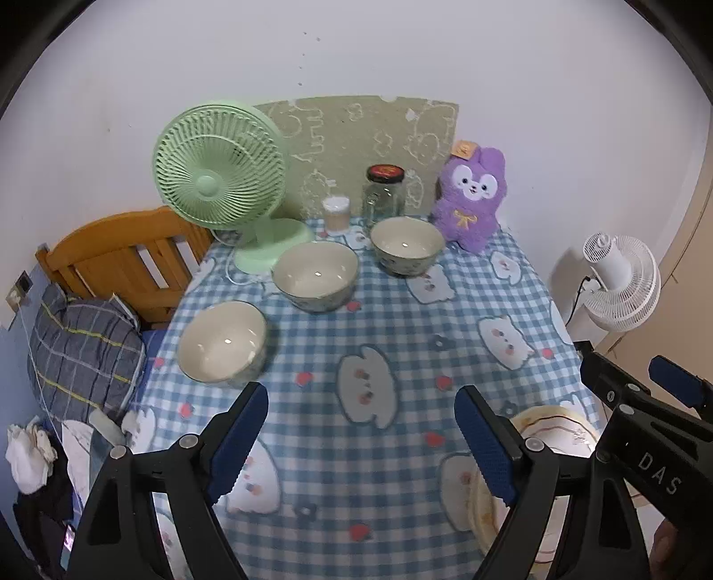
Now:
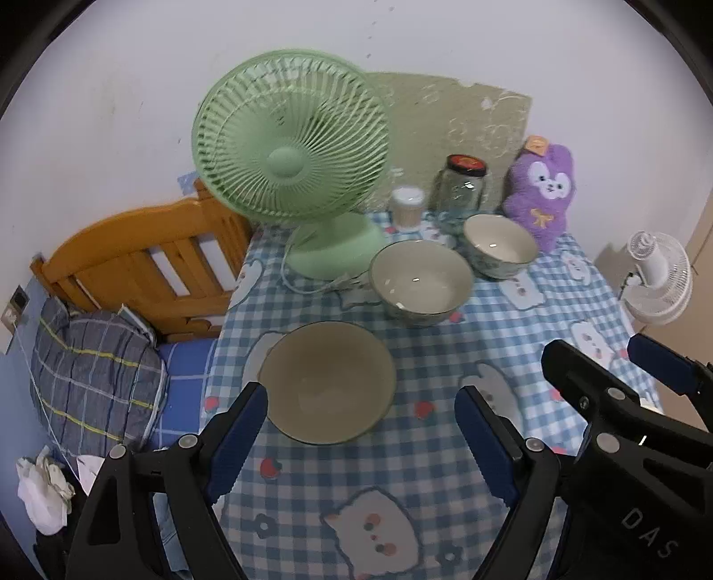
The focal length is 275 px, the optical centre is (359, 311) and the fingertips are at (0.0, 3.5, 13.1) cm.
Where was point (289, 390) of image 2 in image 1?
[195, 358]
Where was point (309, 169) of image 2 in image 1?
[224, 190]
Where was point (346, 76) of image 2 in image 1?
[251, 122]
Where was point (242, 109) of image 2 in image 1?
[182, 146]
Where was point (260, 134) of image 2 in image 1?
[193, 164]
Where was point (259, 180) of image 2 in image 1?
[192, 197]
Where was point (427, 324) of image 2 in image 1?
[316, 308]
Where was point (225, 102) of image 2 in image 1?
[173, 140]
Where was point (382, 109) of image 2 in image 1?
[277, 144]
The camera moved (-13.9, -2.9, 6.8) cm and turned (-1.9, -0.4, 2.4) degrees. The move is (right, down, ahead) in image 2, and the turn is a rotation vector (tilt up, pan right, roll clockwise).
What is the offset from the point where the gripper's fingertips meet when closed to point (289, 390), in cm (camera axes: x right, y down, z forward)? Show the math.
Same point in image 1: (195, 358)
Lens distortion: too large to triangulate
Estimated depth ≈ 25.8 cm
Right of the camera ≈ -7.0 cm
Down from the camera ≈ 7.8 cm
Offset = (right, down, depth) − fingertips = (-7.0, 7.8, 25.8) − (0.0, 3.5, 13.1) = (-7.0, 4.3, 12.7) cm
Between the fingers? no
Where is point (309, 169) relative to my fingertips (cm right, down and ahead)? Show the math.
Same point in image 1: (224, 190)
Lens distortion: too large to triangulate
Estimated depth ≈ 23.7 cm
Right of the camera ≈ -4.8 cm
Down from the camera ≈ -13.7 cm
Offset = (right, down, depth) − fingertips = (-4.8, -13.7, 23.7) − (0.0, 3.5, 13.1) = (-4.8, -17.2, 10.6) cm
Between the fingers? no
